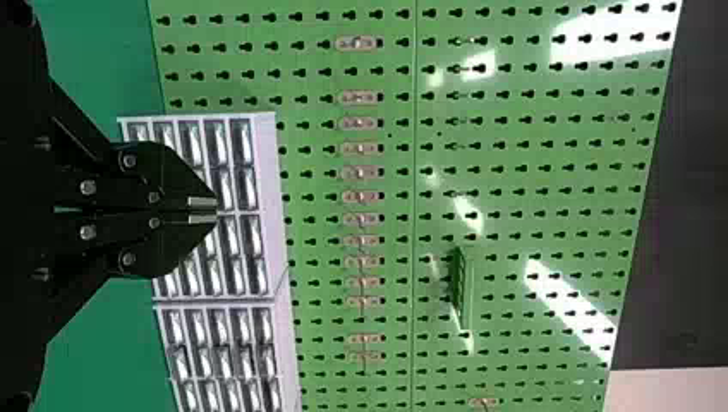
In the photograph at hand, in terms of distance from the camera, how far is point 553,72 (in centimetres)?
71.7

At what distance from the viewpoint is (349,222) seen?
0.798 m

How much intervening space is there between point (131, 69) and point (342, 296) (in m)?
0.601

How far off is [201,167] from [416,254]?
47.0 cm

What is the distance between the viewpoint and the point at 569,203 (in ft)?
2.594

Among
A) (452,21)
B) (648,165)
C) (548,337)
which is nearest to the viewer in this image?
(452,21)

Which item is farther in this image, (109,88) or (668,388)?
(668,388)

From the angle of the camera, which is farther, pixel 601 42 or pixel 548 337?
pixel 548 337

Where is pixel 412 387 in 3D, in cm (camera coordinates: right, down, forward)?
(12.3, 44.5, 91.9)

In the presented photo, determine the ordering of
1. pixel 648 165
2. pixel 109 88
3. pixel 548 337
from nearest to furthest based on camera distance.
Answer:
pixel 109 88 < pixel 648 165 < pixel 548 337

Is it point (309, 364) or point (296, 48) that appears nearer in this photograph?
point (296, 48)

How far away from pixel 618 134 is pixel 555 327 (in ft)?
1.493

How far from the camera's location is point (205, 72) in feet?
2.334

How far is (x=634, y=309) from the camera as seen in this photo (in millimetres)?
949

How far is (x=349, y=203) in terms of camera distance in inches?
30.97

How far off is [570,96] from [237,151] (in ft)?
2.112

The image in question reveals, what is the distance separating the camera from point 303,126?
2.506 ft

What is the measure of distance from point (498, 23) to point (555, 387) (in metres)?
0.863

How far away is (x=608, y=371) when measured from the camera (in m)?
0.914

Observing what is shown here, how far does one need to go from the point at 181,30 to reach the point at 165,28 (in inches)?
1.13

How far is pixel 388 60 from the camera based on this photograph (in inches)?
27.94

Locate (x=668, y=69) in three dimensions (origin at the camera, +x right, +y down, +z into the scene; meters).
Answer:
(0.647, -0.295, 0.778)

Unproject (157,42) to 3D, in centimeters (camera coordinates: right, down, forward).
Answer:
(-39.0, -31.5, 69.5)
